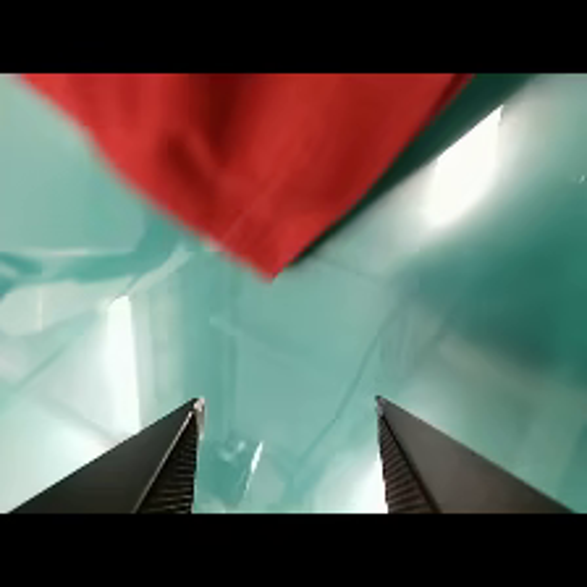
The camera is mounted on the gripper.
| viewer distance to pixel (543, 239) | 16.2 cm |
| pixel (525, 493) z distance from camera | 10.7 cm |
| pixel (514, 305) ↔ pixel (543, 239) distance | 2.1 cm |
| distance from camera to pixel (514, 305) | 17.5 cm |
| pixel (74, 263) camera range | 30.2 cm |
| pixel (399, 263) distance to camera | 19.1 cm |
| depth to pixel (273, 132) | 18.3 cm |
